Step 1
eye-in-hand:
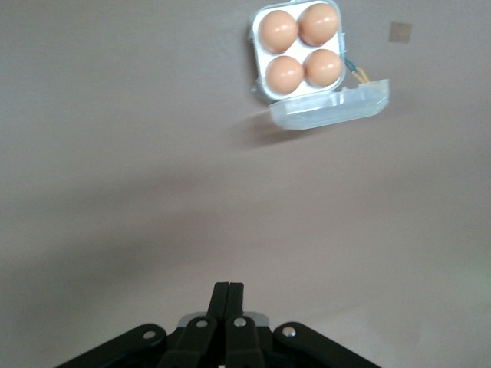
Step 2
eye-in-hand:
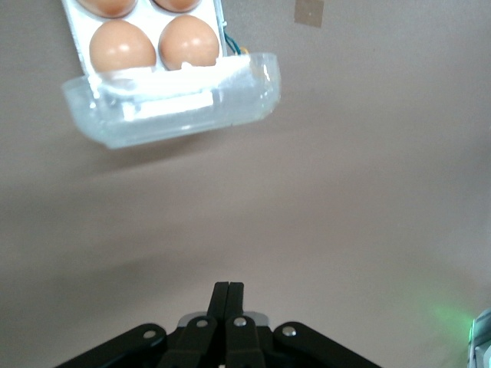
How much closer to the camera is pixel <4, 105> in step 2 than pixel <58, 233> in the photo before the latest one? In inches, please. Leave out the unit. 6.6
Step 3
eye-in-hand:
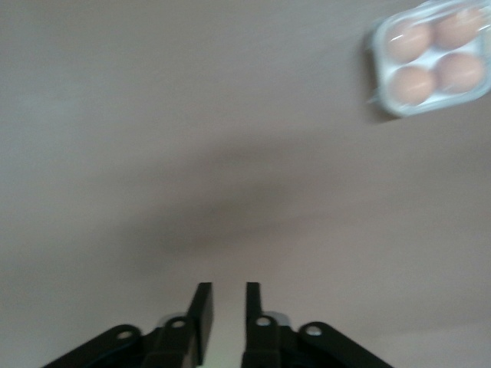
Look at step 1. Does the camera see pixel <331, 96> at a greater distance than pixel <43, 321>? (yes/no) no
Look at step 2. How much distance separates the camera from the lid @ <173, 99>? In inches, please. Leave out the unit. 7.8
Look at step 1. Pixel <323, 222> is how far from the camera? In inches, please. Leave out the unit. 17.2
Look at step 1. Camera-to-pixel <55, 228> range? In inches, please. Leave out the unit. 15.0
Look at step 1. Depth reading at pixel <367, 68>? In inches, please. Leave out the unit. 15.2
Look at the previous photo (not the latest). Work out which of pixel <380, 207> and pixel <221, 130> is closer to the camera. pixel <221, 130>
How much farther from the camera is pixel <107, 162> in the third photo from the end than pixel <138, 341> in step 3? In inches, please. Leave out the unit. 10.2
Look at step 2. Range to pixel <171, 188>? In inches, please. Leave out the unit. 10.6
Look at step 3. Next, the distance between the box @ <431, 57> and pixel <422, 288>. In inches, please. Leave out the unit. 12.6
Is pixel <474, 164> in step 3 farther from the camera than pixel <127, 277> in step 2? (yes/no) yes
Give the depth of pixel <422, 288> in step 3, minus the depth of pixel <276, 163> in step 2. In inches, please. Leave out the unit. 5.3
